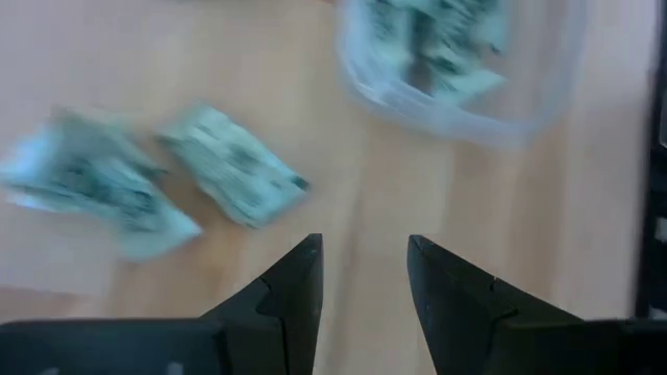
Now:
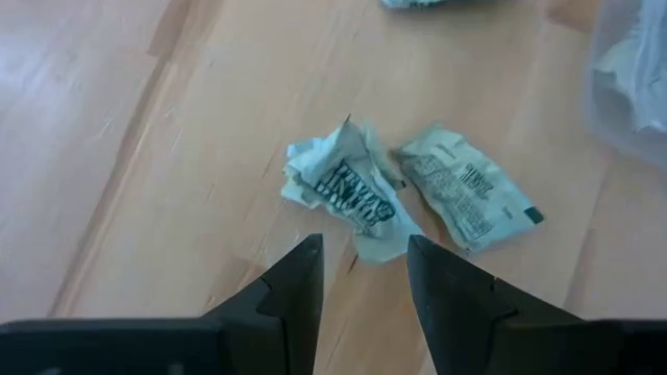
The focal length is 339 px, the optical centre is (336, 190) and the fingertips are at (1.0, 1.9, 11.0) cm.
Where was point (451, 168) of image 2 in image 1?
[214, 149]
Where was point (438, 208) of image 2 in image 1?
[210, 191]
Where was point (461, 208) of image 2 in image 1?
[231, 188]
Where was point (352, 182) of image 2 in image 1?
[98, 179]
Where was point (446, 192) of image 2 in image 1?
[213, 173]
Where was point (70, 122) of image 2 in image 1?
out of view
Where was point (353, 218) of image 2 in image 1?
[112, 214]
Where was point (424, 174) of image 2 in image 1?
[190, 158]
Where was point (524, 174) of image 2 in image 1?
[284, 145]
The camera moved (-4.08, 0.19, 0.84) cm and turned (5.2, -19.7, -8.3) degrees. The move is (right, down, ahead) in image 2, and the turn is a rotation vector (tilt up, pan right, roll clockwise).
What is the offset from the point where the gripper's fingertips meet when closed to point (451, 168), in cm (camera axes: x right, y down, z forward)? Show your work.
In image 1: (214, 149)
Lens distortion: small
With the camera's turn undone = (214, 149) rotated by (-5.2, 19.7, 8.3) degrees = (340, 174)
Parallax in x = 340 - 451 = -111 px
Pixels from centre = 340 - 336 = 4 px
Depth = (focal length * move right - pixels from centre * move ahead) / parallax = (339 * (-4.08) - 4 * 0.84) / (-111) = (-1383.12 - 3.36) / (-111) = -1386.48 / (-111) = 12.5 cm
Right of the camera = (x - centre x) * depth / focal length = (451 - 336) * 12.5 / 339 = 4.2 cm
Down from the camera = (y - centre y) * depth / focal length = (168 - 190) * 12.5 / 339 = -0.8 cm
Offset = (right, down, depth) - fingertips = (4.2, -0.8, 12.5) - (1.0, 1.9, 11.0) = (3.2, -2.7, 1.5) cm
If I closed now, would that point be between the fingertips? no
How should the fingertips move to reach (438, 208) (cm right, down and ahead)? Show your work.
In image 1: (210, 191)
Lens distortion: small
With the camera's turn undone = (210, 191) rotated by (-5.2, 19.7, 8.3) degrees = (330, 212)
Parallax in x = 330 - 438 = -108 px
Pixels from centre = 330 - 336 = -6 px
Depth = (focal length * move right - pixels from centre * move ahead) / parallax = (339 * (-4.08) - (-6) * 0.84) / (-108) = (-1383.12 - (-5.04)) / (-108) = -1378.08 / (-108) = 12.8 cm
Right of the camera = (x - centre x) * depth / focal length = (438 - 336) * 12.8 / 339 = 3.9 cm
Down from the camera = (y - centre y) * depth / focal length = (208 - 190) * 12.8 / 339 = 0.7 cm
Offset = (right, down, depth) - fingertips = (3.9, 0.7, 12.8) - (1.0, 1.9, 11.0) = (2.9, -1.2, 1.8) cm
If I closed now, would that point be between the fingertips? no
